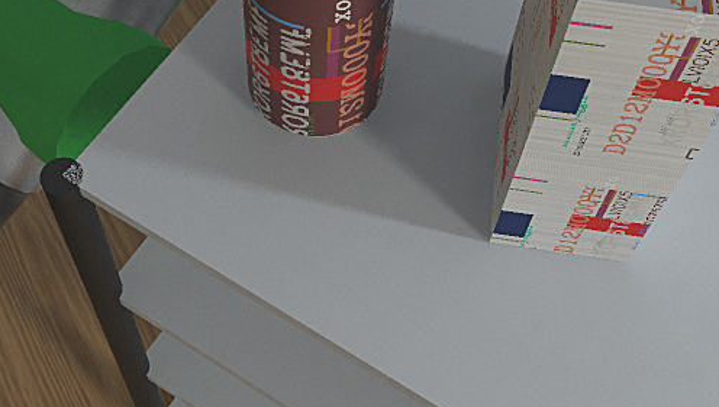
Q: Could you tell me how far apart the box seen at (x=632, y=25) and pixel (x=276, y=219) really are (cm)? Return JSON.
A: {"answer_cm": 20.0}
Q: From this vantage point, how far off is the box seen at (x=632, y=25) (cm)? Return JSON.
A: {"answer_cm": 33.5}
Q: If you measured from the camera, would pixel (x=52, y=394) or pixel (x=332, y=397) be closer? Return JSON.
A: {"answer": "pixel (x=332, y=397)"}
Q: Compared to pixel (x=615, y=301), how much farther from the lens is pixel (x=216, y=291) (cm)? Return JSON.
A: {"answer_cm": 13.3}
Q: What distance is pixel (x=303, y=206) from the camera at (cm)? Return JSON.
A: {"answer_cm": 48.2}
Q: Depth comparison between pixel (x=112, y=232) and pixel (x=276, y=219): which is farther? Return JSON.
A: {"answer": "pixel (x=112, y=232)"}
